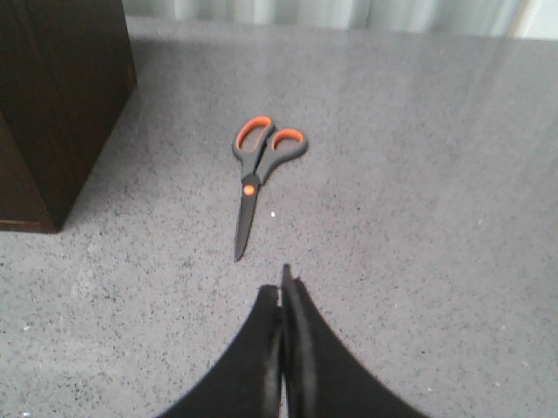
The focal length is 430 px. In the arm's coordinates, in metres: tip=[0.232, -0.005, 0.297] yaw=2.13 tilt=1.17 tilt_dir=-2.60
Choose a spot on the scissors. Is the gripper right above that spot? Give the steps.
Scissors: at (264, 157)
Where the gripper would land: below the image
Gap right in the image ≈ -0.011 m
Gap up in the image ≈ 0.286 m
Image right, in the arm's axes = (cos(yaw), sin(yaw)) = (cos(2.13), sin(2.13)) = (-0.531, 0.848)
Image up, in the arm's axes = (-sin(yaw), cos(yaw)) = (-0.848, -0.531)
Move = gap right × image right + gap up × image up = -0.011 × (-0.531, 0.848) + 0.286 × (-0.848, -0.531) = (-0.237, -0.161) m
Target = tip + move = (0.232, -0.005) + (-0.237, -0.161) = (-0.005, -0.166) m
Distance to move = √((-0.237)² + (-0.161)²) = 0.287 m
Lined up (within 0.02 m)? 0.287 ≥ 0.02, so no
